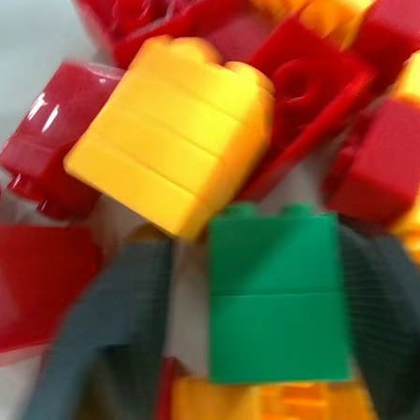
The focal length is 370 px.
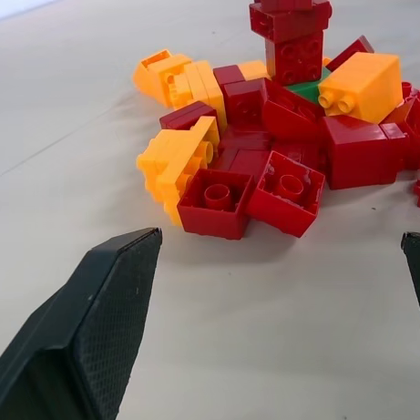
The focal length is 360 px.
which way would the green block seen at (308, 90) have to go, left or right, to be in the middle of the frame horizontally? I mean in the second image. left
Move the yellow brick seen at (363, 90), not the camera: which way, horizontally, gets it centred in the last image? left
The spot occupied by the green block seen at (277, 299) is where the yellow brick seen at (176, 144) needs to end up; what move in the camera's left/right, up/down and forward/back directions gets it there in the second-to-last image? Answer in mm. right by 23 mm, down by 35 mm, forward by 1 mm
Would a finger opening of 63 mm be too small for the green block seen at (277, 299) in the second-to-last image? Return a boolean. false
